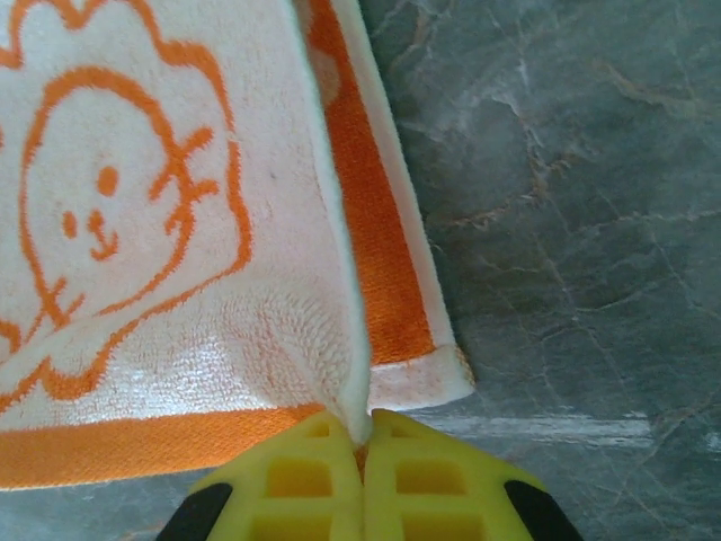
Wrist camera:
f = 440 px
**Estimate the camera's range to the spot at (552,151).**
0.103 metres

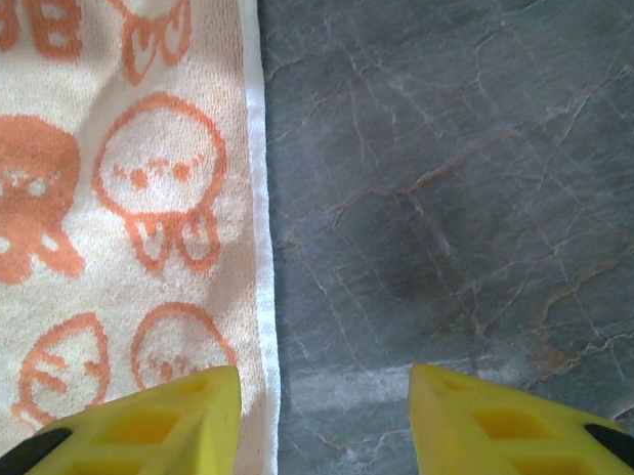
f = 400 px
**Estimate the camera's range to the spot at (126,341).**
0.167 metres

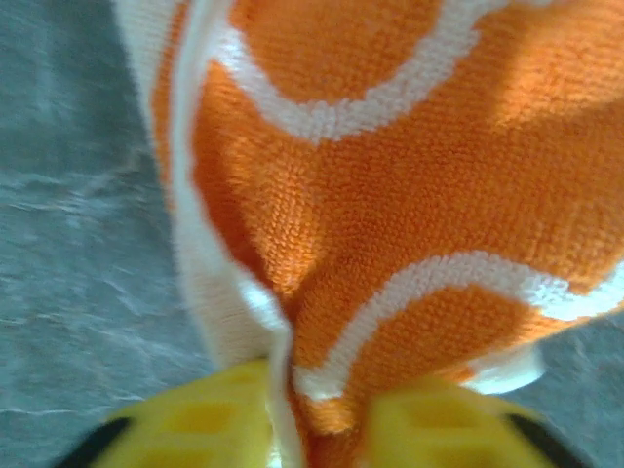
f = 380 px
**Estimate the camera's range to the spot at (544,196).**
0.066 metres

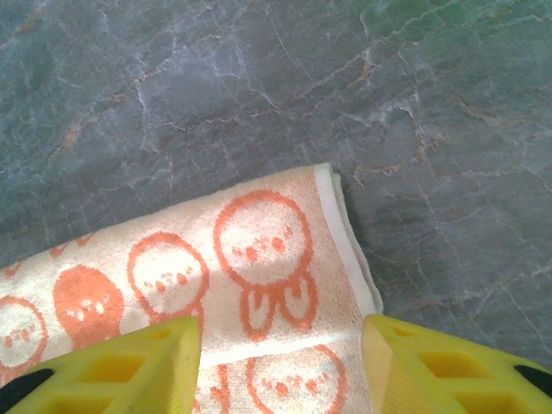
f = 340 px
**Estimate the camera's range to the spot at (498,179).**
0.143 metres

